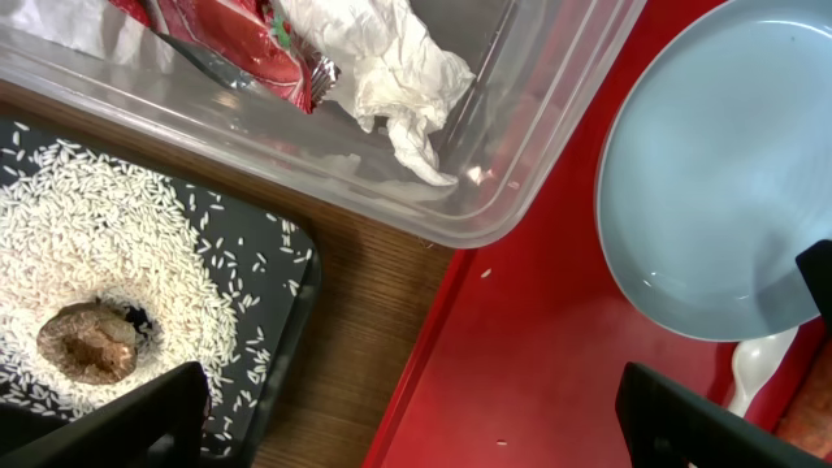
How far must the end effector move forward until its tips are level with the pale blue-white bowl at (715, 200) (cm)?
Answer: 15.2
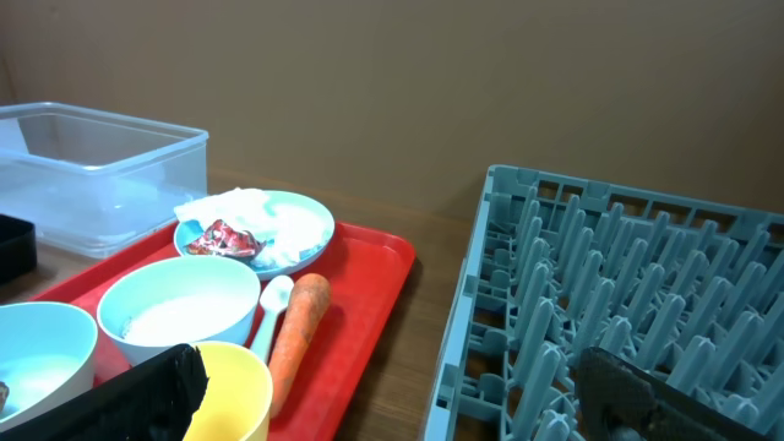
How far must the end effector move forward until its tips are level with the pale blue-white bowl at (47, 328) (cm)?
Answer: 16.1
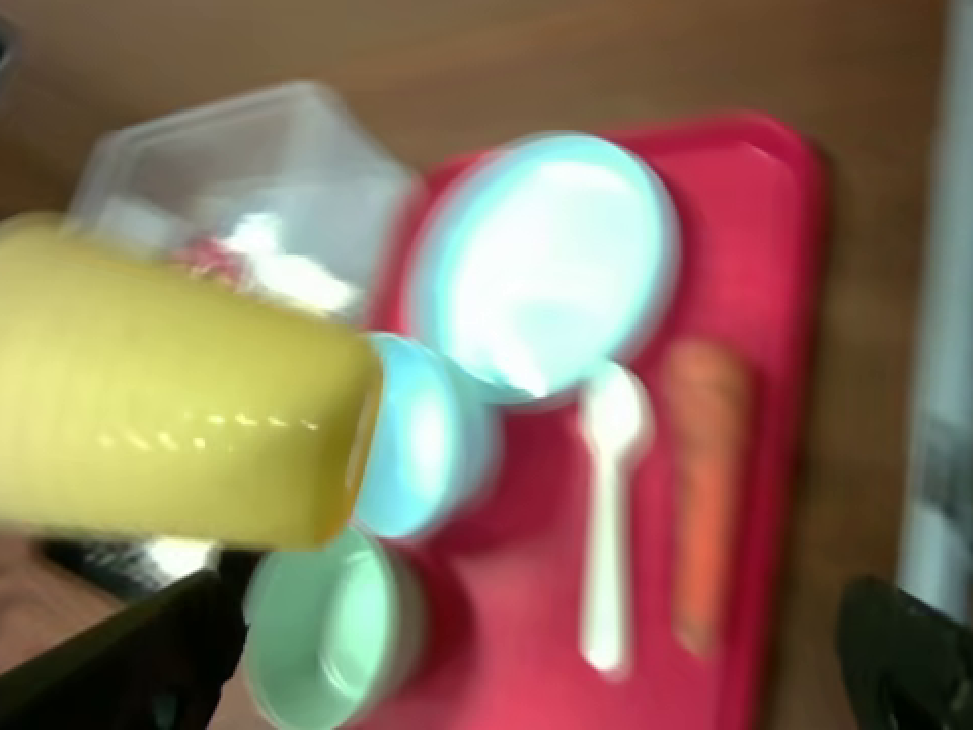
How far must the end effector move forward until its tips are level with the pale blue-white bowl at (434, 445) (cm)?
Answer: 25.4
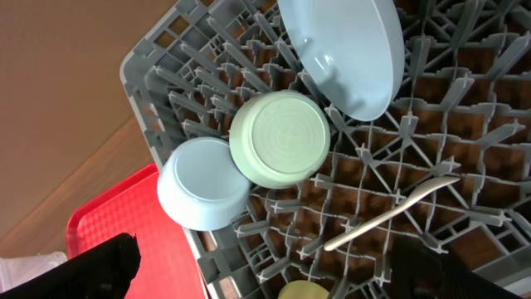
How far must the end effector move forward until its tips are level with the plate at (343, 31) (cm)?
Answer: 22.1
